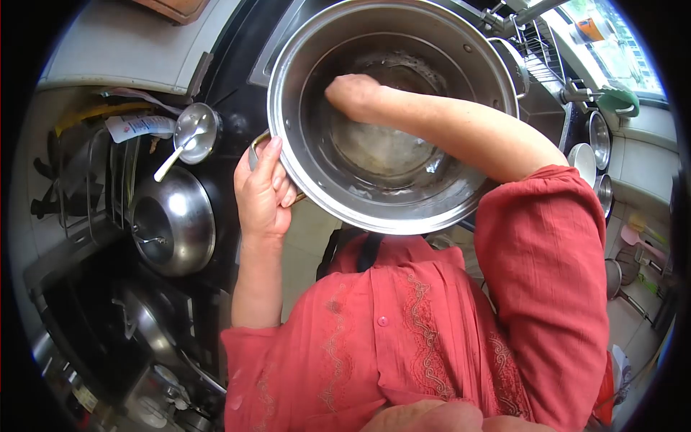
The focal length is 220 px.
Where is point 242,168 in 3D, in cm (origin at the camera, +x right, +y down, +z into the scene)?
(-12.3, -6.5, 23.2)

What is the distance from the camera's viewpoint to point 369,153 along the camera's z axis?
0.386 metres

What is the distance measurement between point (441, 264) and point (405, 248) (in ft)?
0.463

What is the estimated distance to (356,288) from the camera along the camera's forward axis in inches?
11.04

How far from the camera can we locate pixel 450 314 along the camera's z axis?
0.189 meters

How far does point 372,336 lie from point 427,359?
0.227ft

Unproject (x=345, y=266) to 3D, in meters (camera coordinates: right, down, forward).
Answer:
(-0.007, 0.080, 0.418)

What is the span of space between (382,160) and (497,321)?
320mm

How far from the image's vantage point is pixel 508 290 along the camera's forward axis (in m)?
0.144

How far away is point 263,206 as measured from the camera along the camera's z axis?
0.718ft

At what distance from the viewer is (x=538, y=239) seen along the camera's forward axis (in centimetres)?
12.6

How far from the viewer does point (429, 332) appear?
0.188 meters

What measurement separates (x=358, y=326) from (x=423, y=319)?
7.7 centimetres

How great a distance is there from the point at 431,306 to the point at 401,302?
0.133 ft

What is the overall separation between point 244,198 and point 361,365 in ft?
0.695

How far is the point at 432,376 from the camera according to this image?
0.508 feet

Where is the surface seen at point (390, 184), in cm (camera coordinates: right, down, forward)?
(7.5, -7.2, 39.0)

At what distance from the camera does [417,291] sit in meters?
0.235
